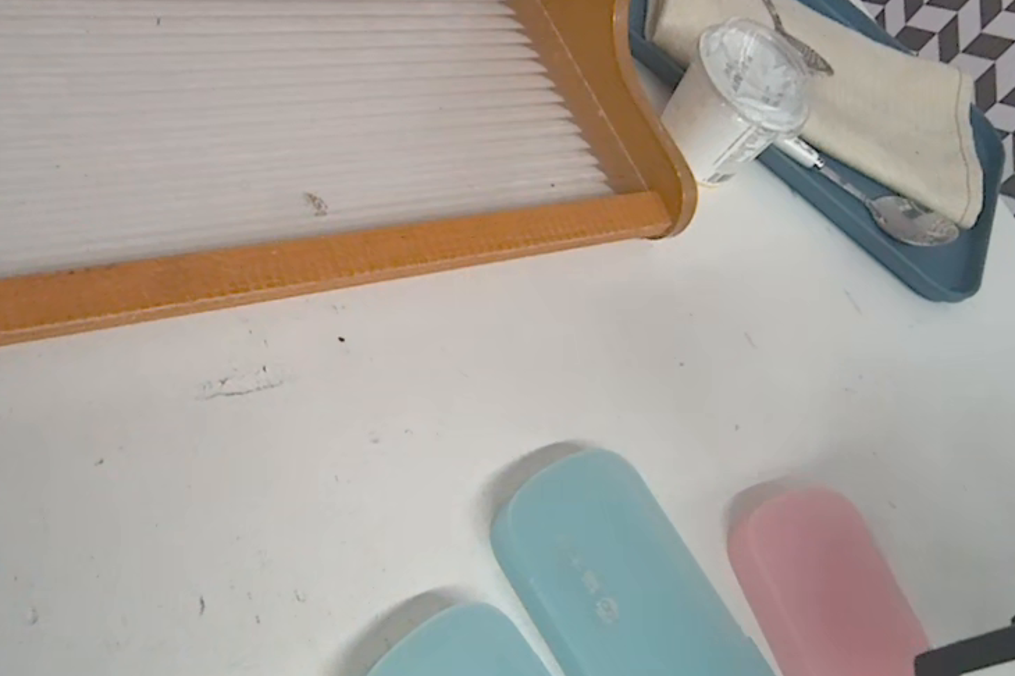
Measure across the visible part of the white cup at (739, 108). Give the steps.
True size ≈ 6.2 cm
Edge pixels: (698, 47), (765, 146)
Apparent size = √((765 − 698)² + (146 − 47)²) = 120 px
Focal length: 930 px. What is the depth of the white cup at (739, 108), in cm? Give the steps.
Depth = focal length × true size / apparent size = 930 × 6.2 / 120 = 48.0 cm
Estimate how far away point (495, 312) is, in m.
0.434
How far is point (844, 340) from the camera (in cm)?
52.8
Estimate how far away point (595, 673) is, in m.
0.349
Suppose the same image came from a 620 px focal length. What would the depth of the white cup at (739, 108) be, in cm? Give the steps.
Depth = focal length × true size / apparent size = 620 × 6.2 / 120 = 32.0 cm
